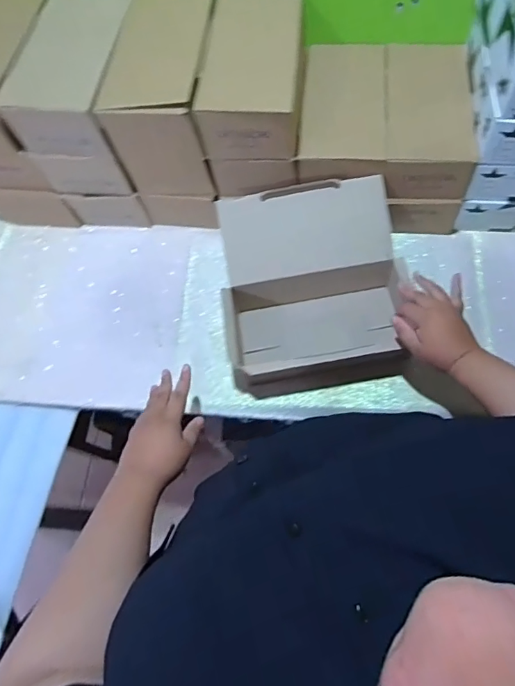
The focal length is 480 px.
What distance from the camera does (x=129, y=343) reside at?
0.866m

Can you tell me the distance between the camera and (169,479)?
0.632 metres

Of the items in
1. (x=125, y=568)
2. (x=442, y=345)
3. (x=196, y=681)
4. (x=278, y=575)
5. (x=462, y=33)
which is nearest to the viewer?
(x=196, y=681)

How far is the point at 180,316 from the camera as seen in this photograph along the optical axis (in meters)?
0.866

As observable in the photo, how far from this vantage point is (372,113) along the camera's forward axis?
738mm

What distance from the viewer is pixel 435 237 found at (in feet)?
2.837

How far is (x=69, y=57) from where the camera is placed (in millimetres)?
709

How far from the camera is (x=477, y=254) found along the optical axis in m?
0.832

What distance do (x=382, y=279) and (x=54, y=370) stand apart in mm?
577

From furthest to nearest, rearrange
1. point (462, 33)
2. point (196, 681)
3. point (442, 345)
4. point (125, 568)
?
point (462, 33) > point (442, 345) > point (125, 568) > point (196, 681)

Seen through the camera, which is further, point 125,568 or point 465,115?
point 465,115

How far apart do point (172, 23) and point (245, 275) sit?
16.99 inches

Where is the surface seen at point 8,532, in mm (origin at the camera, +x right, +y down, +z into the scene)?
(-353, 265, 768)

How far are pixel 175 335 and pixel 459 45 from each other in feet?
2.350

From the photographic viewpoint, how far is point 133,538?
1.850ft

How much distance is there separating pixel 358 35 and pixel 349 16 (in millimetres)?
37

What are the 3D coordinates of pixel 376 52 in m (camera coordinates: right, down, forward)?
(0.212, -0.521, 0.777)

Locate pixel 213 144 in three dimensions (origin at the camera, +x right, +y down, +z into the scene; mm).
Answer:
(-67, -305, 704)

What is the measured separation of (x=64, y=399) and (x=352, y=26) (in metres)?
0.814

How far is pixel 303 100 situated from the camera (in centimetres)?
76.1

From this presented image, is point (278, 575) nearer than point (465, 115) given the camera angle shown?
Yes

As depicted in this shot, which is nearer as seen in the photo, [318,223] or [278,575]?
[278,575]

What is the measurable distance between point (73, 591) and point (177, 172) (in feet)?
1.911
